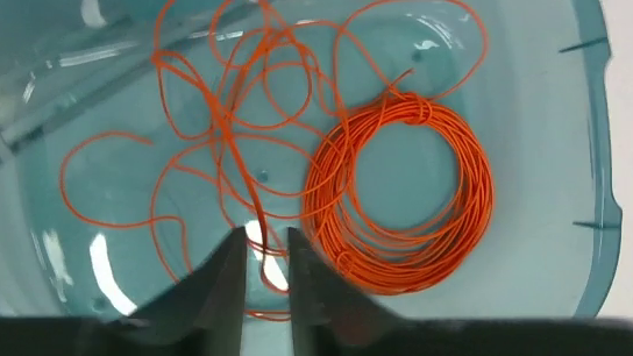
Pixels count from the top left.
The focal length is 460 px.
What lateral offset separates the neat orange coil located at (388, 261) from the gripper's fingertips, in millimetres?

84 mm right.

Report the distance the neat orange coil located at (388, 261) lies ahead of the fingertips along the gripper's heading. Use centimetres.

About 7.8 cm.

